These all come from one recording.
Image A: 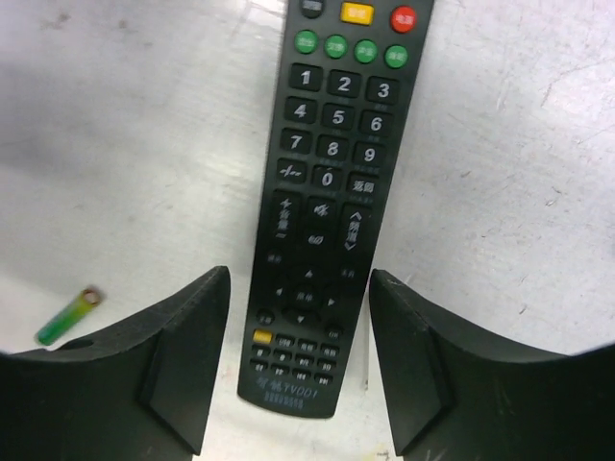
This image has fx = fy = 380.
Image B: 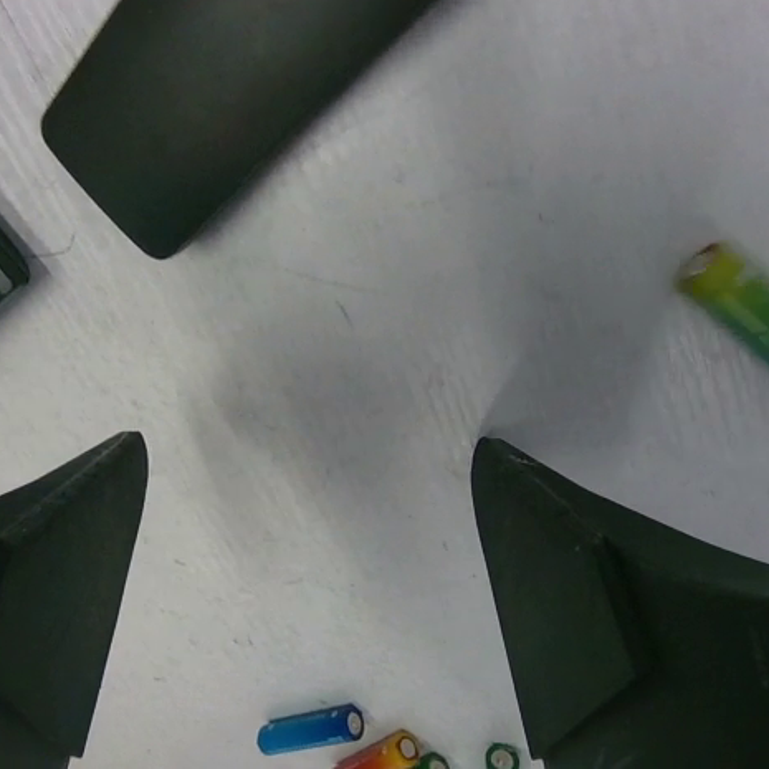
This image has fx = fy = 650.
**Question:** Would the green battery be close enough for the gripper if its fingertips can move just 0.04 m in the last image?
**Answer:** no

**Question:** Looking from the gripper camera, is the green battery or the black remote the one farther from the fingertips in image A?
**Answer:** the green battery

